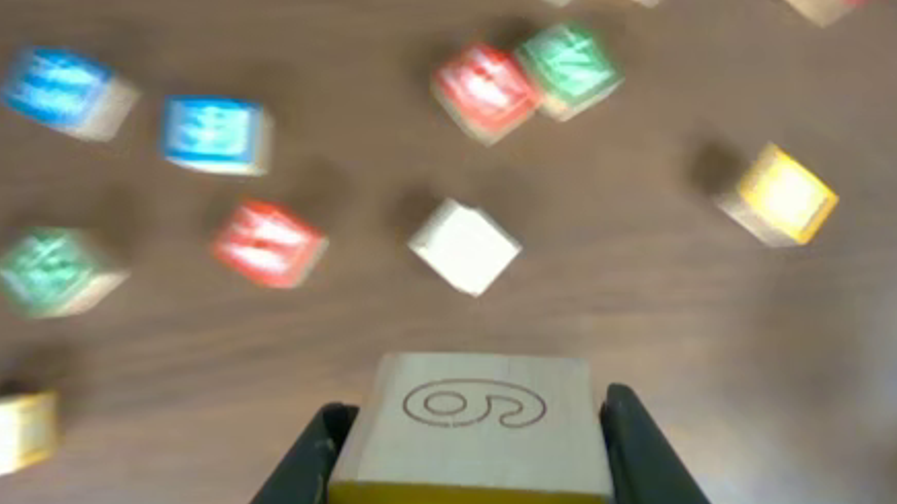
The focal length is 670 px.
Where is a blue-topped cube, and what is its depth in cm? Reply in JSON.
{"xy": [217, 128], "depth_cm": 31.8}
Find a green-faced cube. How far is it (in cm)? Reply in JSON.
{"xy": [568, 66], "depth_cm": 32.9}
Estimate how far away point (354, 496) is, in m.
0.07
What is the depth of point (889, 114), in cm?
36.4
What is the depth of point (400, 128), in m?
0.35
